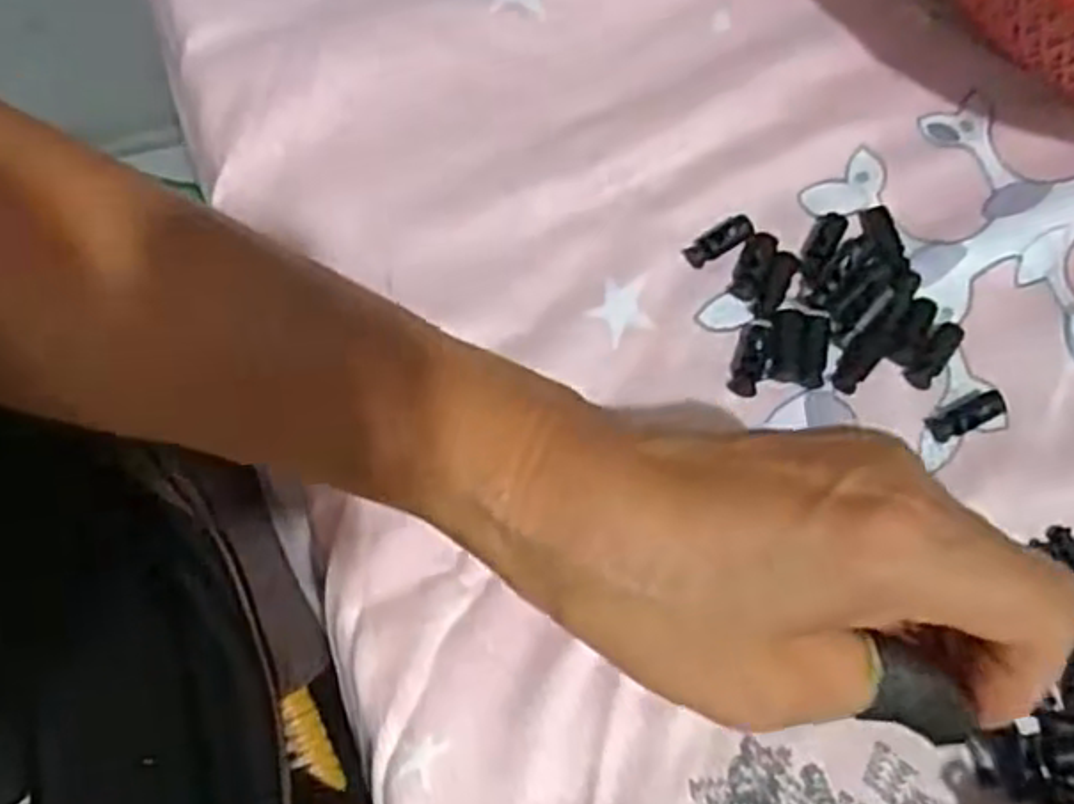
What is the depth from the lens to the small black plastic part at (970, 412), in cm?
34.8
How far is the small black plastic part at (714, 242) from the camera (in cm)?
36.8
